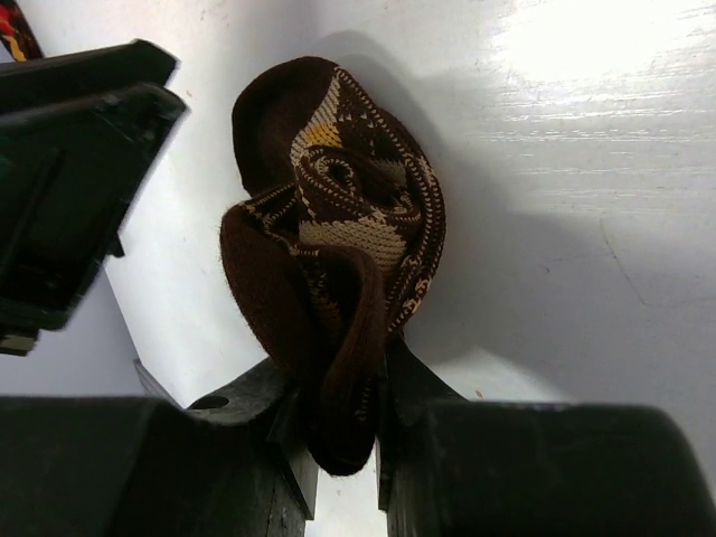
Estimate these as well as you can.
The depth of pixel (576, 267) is eleven centimetres.
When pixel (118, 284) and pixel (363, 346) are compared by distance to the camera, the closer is pixel (363, 346).
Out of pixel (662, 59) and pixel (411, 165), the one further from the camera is pixel (411, 165).
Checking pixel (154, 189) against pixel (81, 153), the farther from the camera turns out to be pixel (154, 189).
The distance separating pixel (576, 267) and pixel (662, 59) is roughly five centimetres.
